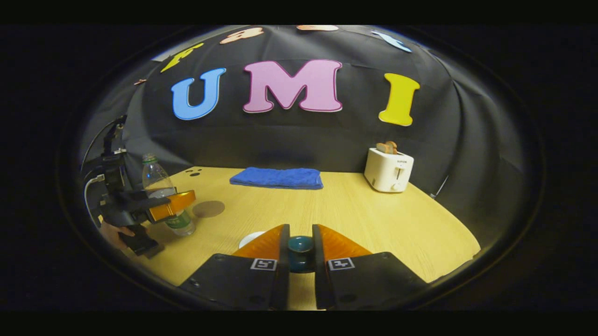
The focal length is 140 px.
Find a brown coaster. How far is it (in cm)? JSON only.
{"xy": [208, 209], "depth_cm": 33.2}
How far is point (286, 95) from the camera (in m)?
0.42
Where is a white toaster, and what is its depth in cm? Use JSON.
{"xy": [387, 169], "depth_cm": 40.1}
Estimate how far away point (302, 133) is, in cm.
53.2
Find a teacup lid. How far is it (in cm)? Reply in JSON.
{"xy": [301, 250], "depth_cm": 10.0}
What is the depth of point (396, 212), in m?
0.33
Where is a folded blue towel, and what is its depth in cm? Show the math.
Pixel: (276, 178)
Endpoints: (232, 176), (321, 179)
Span in pixels = √((321 − 232)² + (179 − 176)²) = 89 px
True span ≈ 34.1 cm
Distance from the camera = focal length × true span ÷ span in pixels = 140 × 34.1 ÷ 89 = 53.6 cm
